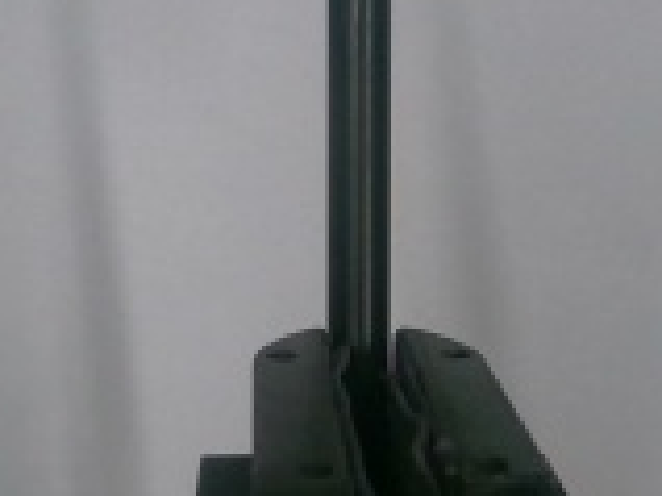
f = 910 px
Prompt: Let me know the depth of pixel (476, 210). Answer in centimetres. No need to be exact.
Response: The camera is 20 cm from pixel (476, 210).

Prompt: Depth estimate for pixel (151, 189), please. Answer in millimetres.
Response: It's about 199 mm away.

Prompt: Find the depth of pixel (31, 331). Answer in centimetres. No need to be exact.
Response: Roughly 19 cm.

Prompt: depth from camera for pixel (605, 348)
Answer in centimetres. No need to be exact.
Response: 20 cm, roughly.

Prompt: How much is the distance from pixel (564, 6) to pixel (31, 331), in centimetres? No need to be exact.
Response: About 14 cm apart.

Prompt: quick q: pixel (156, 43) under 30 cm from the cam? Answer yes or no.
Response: Yes

